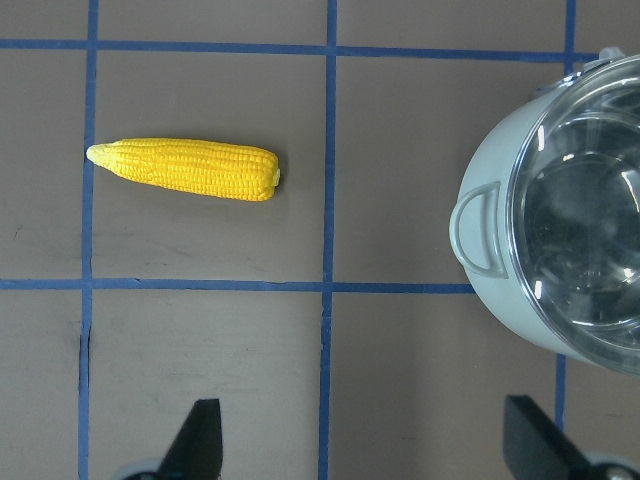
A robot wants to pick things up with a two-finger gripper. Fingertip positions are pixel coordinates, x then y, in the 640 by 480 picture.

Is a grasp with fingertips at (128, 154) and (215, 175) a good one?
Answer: No

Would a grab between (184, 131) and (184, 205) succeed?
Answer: Yes

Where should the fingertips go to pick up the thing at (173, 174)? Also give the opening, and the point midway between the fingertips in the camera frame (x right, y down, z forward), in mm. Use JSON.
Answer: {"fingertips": [[180, 203], [190, 131]], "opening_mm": 70, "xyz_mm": [-133, -69, 445]}

